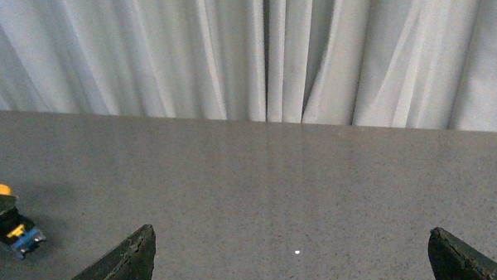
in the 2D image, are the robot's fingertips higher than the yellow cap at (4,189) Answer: no
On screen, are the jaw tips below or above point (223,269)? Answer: above
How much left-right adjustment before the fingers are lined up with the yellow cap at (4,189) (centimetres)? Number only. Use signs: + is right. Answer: -31.0
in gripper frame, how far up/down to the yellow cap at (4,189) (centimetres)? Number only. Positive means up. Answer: -14.6
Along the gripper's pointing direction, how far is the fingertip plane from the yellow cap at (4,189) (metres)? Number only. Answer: 0.234
